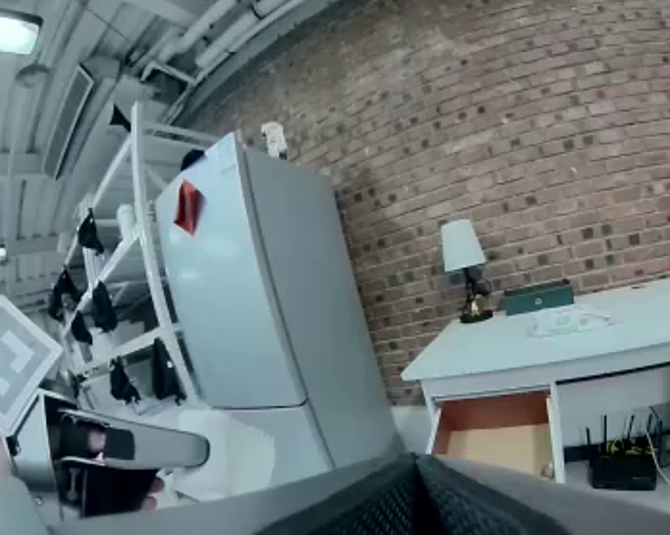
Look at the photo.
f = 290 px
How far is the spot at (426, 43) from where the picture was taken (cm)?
It's about 122 centimeters away.
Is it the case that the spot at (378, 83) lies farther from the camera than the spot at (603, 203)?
yes
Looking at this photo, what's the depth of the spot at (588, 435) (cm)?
Somewhere near 79 centimeters.
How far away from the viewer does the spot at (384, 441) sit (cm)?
Roughly 120 centimeters from the viewpoint.
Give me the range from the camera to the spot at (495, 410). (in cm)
It's roughly 62 centimeters from the lens.
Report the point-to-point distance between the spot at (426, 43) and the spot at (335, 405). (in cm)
Approximately 168 centimeters.
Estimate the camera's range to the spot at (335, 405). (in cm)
Roughly 101 centimeters from the viewpoint.
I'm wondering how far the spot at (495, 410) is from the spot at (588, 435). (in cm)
That's roughly 72 centimeters.
